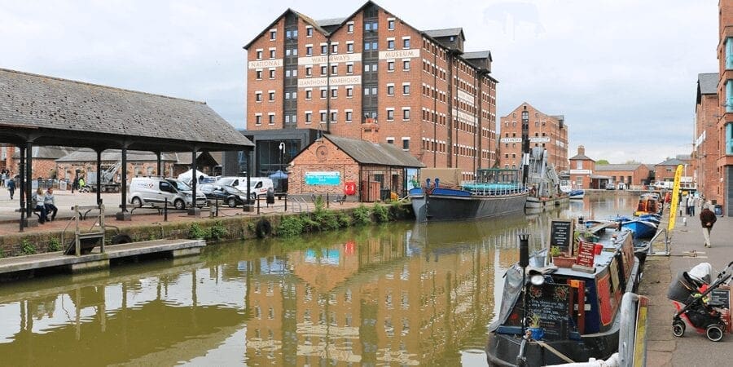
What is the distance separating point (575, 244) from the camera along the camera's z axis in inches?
463

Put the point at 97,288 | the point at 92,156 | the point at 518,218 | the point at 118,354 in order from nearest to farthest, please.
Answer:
the point at 118,354 → the point at 97,288 → the point at 518,218 → the point at 92,156

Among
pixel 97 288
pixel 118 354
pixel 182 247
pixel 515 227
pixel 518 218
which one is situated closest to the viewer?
pixel 118 354

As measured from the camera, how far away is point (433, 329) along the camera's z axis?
39.0 feet

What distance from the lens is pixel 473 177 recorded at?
3039 inches

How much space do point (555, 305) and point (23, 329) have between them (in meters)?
9.29

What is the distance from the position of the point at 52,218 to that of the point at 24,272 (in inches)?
222

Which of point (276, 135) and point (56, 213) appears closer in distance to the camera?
point (56, 213)

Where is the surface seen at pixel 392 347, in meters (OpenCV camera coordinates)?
(0.42, 2.70, 10.66)

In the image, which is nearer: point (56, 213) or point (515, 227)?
point (56, 213)

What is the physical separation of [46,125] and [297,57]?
45075 millimetres

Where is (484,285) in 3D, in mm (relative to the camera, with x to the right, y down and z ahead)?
(3078, 2673, 16922)

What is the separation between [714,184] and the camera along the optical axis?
4425 centimetres

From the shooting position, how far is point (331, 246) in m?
25.5

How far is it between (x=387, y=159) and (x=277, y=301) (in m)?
33.4

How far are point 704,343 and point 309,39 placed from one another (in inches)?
2246

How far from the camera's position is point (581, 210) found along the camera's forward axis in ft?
195

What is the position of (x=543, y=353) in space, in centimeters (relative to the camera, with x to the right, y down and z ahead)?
(225, 216, 823)

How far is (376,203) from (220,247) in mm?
15121

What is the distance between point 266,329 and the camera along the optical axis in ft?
38.8

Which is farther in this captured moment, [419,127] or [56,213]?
[419,127]

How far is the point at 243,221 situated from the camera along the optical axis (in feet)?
86.1

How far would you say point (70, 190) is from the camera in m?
50.8
